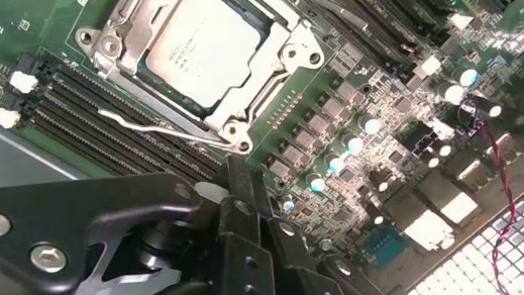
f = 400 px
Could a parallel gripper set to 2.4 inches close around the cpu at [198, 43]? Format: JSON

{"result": true}

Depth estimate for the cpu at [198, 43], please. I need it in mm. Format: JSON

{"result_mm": 184}

